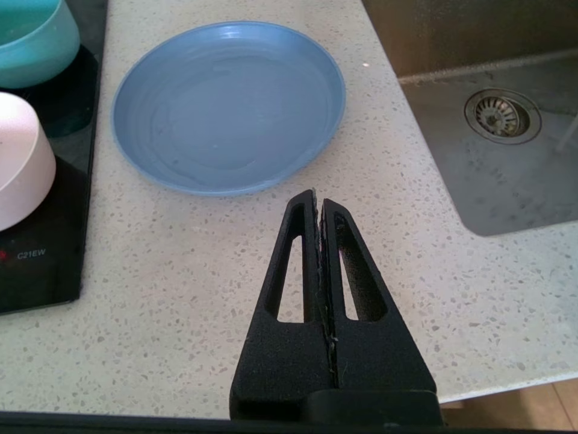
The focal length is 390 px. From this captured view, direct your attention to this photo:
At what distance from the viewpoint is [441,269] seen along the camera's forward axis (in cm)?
27.9

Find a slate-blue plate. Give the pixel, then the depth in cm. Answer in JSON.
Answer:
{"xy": [227, 105], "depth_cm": 36.0}

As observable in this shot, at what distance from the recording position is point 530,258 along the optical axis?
0.930 feet

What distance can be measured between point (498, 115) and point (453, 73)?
10.6cm

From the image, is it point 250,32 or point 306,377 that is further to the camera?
point 250,32

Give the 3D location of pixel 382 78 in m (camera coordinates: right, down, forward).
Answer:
(0.089, -0.134, 0.380)

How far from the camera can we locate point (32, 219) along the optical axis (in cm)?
30.1

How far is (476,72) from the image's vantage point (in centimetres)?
68.4

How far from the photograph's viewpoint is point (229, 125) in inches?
13.65

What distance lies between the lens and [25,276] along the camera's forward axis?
0.28 m

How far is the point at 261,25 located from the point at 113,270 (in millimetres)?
267

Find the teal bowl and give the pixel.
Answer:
(8, 40)

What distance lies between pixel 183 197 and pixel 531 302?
264 millimetres

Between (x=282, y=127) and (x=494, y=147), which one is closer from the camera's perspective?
(x=282, y=127)

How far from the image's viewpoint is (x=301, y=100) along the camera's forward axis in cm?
35.7

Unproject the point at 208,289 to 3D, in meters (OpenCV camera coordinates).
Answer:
(-0.058, 0.051, 0.275)

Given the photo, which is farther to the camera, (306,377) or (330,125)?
(330,125)

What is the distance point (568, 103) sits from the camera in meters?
0.65

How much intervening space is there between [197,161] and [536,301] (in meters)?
0.27
